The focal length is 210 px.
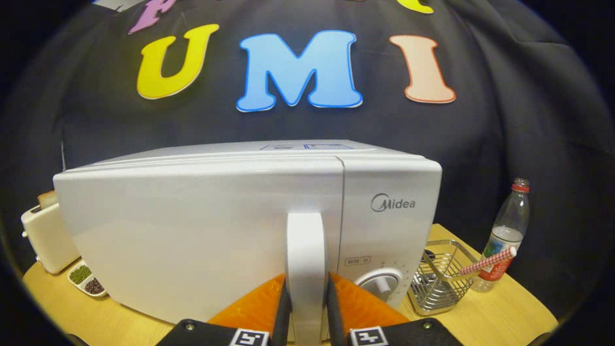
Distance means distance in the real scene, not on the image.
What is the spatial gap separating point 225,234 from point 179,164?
0.199ft

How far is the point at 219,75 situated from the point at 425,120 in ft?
1.935

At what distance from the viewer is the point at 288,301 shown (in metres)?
0.098

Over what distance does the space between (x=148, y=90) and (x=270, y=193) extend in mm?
708

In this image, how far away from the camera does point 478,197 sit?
49.9 cm

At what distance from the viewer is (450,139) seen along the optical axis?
49.5 centimetres

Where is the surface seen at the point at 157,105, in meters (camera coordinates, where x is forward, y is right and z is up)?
(0.517, -0.462, 0.251)

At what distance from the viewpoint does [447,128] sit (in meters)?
0.495

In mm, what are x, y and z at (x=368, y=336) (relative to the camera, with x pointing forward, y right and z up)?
(55, 23, -70)

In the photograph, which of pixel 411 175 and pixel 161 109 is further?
pixel 161 109

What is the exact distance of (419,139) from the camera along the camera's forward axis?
0.509m

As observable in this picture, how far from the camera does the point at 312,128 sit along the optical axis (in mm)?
536

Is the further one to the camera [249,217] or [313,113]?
[313,113]

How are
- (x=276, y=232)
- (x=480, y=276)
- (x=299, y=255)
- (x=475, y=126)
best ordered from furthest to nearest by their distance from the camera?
(x=475, y=126) → (x=480, y=276) → (x=276, y=232) → (x=299, y=255)

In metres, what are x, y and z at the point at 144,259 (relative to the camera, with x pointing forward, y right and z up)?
(0.125, -0.136, -0.078)

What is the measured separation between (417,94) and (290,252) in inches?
23.17

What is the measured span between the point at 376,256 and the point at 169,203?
145 millimetres

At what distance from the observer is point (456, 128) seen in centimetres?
49.0

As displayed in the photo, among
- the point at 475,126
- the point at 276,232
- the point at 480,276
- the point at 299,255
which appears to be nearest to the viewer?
the point at 299,255

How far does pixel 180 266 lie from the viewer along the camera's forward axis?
0.126 metres

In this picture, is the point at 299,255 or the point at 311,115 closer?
the point at 299,255

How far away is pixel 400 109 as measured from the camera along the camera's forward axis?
0.511m

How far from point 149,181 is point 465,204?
70.7 centimetres
